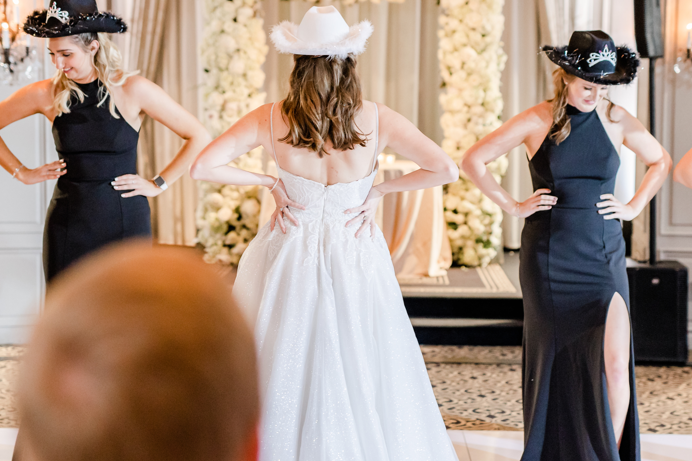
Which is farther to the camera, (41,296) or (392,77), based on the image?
(392,77)

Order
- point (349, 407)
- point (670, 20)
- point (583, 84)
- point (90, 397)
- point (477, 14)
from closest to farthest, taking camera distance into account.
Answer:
point (90, 397), point (349, 407), point (583, 84), point (670, 20), point (477, 14)

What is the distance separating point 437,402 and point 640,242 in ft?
6.66

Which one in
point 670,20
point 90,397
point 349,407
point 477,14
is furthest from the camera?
point 477,14

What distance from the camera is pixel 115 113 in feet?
13.0

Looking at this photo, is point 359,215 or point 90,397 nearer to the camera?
point 90,397

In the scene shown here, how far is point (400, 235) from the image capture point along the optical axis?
770cm

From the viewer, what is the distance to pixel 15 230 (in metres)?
6.29

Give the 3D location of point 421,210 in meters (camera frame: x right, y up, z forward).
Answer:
(0.59, 0.16, 7.73)

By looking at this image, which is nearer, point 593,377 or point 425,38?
point 593,377

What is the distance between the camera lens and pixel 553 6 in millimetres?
8761

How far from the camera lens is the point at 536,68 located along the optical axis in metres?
9.06

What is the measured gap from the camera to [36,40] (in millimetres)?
6131

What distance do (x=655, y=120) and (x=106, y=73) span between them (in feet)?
11.8

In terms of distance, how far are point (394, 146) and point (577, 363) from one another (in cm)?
113

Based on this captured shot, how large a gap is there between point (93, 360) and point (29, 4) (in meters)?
5.86

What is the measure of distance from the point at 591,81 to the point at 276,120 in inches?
47.3

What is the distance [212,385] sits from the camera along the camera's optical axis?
77 centimetres

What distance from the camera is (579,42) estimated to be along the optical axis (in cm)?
361

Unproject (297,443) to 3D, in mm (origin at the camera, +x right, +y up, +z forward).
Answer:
(-155, -671, 3103)

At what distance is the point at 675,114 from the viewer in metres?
6.15

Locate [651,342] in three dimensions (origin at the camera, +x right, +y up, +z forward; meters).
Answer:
(1.84, -0.68, 5.95)

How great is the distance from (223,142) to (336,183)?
424mm
